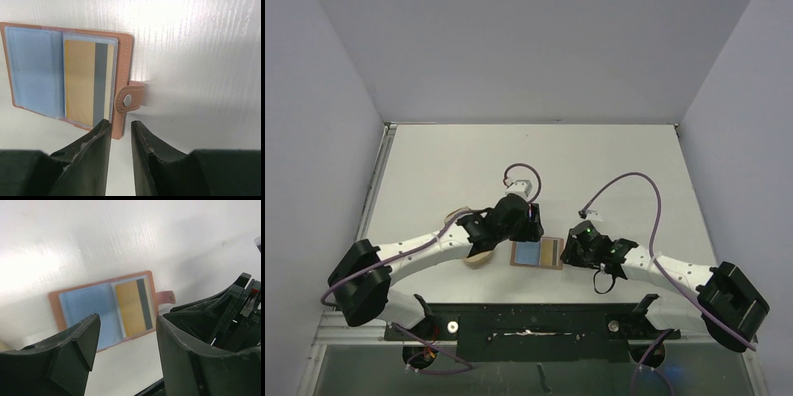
required lateral move for the light blue credit card near (32, 64): left
